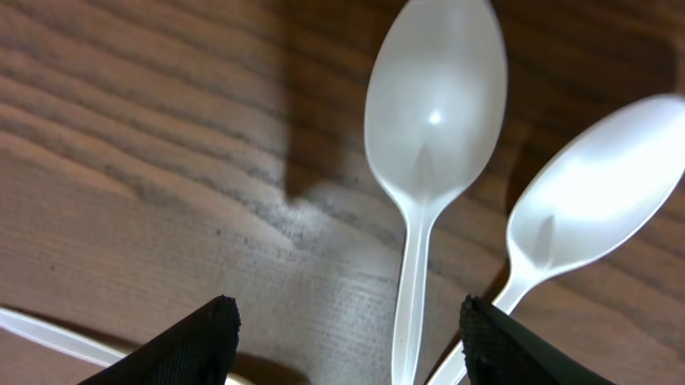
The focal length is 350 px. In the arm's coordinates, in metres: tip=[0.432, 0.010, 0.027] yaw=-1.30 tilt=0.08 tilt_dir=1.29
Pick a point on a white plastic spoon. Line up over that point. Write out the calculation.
White plastic spoon: at (41, 332)
Going straight down, the gripper lands at: (349, 243)
Error right in the picture ≈ -0.147 m
Error up in the picture ≈ -0.060 m
Picture right, in the arm's axes = (cos(yaw), sin(yaw)) = (cos(-1.30), sin(-1.30)) = (0.267, -0.964)
Picture up, in the arm's axes = (-sin(yaw), cos(yaw)) = (0.964, 0.267)
Move = error right · picture right + error up · picture up = -0.147 · (0.267, -0.964) + (-0.060) · (0.964, 0.267) = (-0.097, 0.126) m
Target = tip + move = (0.432, 0.010) + (-0.097, 0.126) = (0.335, 0.136) m
Length of the move = √((-0.097)² + 0.126²) = 0.159 m
Lined up before the move (within 0.02 m)? 0.159 ≥ 0.02, so no
